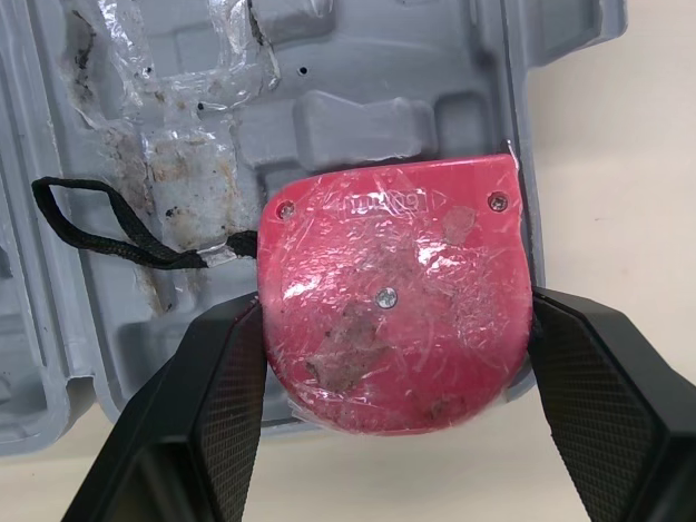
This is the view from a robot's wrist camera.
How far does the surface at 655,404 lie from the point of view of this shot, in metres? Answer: approximately 0.059m
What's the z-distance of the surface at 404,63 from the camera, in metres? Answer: approximately 0.113m
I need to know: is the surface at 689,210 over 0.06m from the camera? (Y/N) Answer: Y
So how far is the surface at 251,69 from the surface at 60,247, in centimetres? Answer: approximately 7.0cm
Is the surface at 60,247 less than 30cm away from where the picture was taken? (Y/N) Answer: Y
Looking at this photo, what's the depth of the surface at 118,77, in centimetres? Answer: approximately 12.1cm
